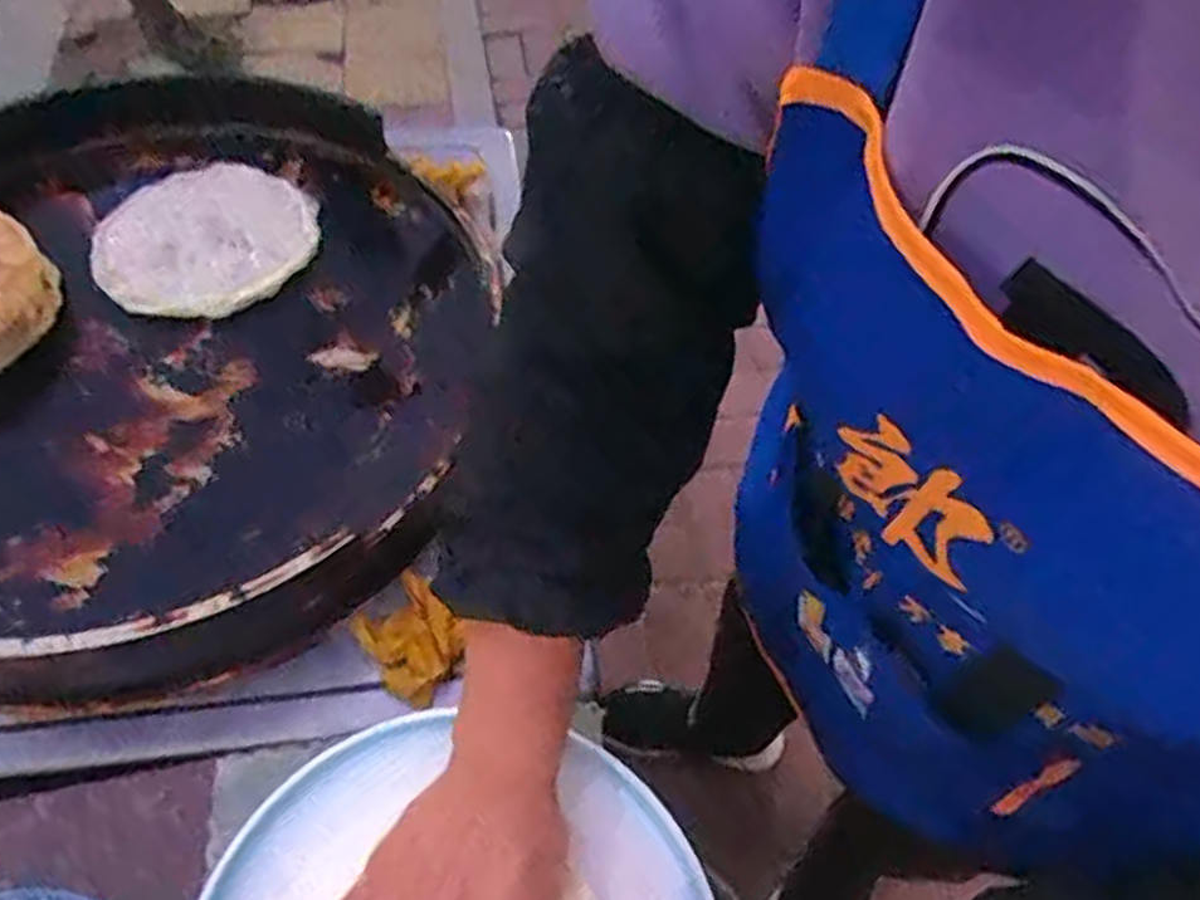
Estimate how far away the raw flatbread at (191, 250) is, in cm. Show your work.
Edge pixels: (100, 289), (314, 198)
Real size: about 19.2 cm
Size in pixels = sqrt((314 - 100)^2 + (289 - 198)^2) = 233 px
Focal length: about 880 px
Distance from the camera = focal length * real size / size in pixels = 880 * 19.2 / 233 = 72.5 cm
